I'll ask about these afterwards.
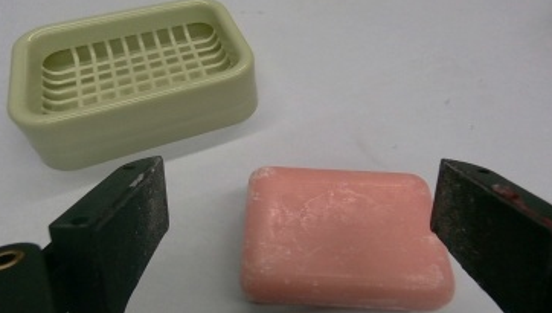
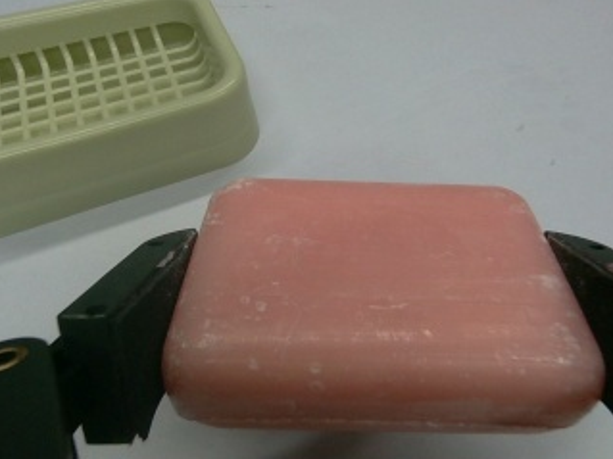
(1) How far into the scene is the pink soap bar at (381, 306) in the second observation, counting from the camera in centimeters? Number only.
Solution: 7.2
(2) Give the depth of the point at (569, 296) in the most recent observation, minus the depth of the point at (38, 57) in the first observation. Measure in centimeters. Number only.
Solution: -10.8
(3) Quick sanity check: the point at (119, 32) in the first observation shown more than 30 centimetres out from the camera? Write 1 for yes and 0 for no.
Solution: 0
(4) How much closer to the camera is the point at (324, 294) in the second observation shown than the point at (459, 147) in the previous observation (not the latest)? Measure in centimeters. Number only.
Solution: 11.4
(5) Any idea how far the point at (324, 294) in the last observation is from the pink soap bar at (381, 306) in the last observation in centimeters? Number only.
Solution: 1.0
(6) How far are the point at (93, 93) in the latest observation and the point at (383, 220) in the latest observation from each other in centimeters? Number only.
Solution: 15.4
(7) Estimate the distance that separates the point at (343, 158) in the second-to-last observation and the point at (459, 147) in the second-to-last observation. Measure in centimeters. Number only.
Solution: 6.7
